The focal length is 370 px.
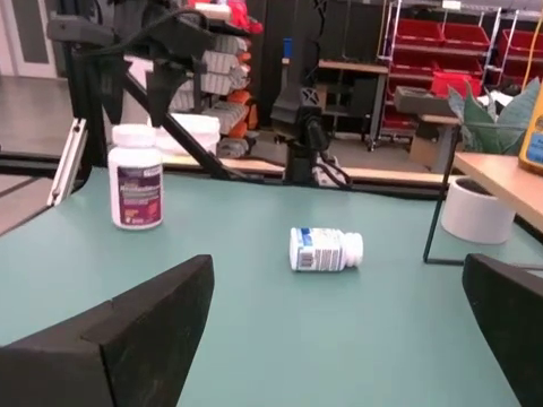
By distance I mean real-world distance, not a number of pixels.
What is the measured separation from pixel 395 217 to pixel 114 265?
0.400 m

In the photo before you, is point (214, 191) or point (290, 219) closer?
point (290, 219)

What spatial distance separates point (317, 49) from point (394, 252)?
34.5 centimetres

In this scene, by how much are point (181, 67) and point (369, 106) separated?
3.502m

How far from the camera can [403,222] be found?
1.815ft

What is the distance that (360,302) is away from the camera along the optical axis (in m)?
0.376

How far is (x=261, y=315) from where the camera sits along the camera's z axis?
35.3 cm

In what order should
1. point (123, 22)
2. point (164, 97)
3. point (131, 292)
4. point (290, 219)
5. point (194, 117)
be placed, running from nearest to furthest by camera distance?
point (131, 292), point (123, 22), point (164, 97), point (290, 219), point (194, 117)

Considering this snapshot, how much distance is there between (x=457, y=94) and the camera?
52.4 centimetres

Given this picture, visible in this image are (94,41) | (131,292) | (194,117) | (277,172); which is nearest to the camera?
(131,292)

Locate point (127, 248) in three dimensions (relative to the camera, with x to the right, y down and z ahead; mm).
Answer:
(-172, 54, 452)

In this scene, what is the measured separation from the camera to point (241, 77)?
286.2 centimetres

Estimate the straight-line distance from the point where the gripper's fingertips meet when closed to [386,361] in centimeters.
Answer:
24.3

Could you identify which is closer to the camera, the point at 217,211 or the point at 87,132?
the point at 217,211

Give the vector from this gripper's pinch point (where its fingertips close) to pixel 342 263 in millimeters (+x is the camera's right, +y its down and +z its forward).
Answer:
(62, 51, 309)

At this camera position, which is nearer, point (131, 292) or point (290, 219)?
point (131, 292)

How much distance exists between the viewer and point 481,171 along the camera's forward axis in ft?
1.088

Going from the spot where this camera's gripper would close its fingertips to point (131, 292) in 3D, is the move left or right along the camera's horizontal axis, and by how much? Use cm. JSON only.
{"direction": "left", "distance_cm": 5.0}

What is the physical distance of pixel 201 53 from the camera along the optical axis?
418 millimetres

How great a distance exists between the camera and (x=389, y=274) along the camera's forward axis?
425 millimetres

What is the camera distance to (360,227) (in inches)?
20.77

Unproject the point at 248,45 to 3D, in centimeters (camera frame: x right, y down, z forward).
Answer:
(-19.1, -133.9, 311.6)

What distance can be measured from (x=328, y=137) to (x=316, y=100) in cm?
6.7

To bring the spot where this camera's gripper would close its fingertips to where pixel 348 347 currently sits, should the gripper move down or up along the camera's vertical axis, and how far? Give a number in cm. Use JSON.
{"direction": "down", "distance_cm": 11.0}

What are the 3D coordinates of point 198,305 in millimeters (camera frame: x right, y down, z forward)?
(-19, 26, 96)

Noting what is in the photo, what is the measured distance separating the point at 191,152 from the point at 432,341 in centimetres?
47.1

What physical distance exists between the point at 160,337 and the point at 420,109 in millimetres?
2435
